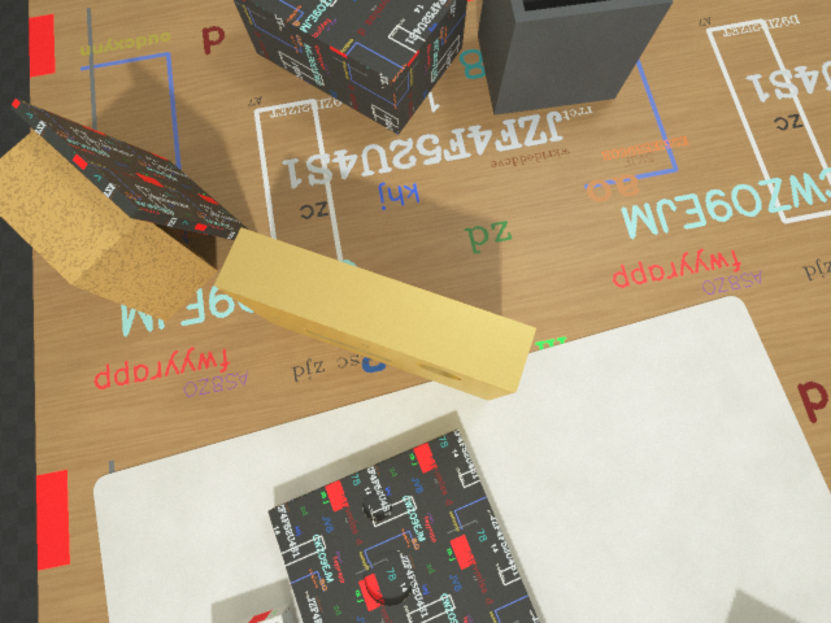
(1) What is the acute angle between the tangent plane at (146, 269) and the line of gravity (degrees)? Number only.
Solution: 0
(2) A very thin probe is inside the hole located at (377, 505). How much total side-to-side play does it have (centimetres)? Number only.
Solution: 1.9
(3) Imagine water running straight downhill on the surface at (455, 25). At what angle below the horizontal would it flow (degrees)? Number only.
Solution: 90
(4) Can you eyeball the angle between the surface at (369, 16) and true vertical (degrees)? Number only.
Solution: 90
